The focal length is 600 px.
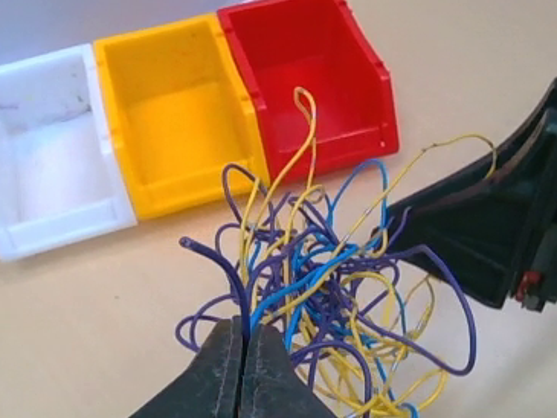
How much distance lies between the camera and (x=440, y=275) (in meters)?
0.33

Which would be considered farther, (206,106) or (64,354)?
(206,106)

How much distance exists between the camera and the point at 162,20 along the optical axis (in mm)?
666

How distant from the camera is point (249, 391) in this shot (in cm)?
9.5

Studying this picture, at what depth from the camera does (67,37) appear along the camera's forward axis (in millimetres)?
600

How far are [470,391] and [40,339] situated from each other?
0.35 metres

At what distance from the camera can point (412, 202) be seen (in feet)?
1.11

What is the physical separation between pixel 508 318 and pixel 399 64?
0.980 ft

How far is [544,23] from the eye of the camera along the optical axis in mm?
668

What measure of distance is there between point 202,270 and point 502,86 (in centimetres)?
35.8

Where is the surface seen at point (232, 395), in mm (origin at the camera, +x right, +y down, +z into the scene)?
(-7, 30, 94)

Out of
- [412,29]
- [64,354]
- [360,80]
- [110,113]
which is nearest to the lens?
[64,354]

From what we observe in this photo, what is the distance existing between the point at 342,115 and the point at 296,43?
0.10 m

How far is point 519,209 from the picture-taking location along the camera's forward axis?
28.2 cm

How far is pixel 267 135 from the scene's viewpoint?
1.698 feet

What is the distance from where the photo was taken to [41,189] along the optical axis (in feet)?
1.88

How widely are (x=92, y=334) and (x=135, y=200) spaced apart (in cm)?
11.8

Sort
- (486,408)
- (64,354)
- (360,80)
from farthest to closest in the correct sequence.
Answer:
(360,80), (64,354), (486,408)

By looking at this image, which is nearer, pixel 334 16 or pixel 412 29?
pixel 334 16

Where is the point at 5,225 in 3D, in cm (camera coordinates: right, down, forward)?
(-23.3, 1.4, 50.5)

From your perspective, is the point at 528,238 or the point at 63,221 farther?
the point at 63,221

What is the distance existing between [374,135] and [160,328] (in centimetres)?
25.0

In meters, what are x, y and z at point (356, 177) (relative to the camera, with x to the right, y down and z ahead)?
(0.072, -0.028, 0.564)
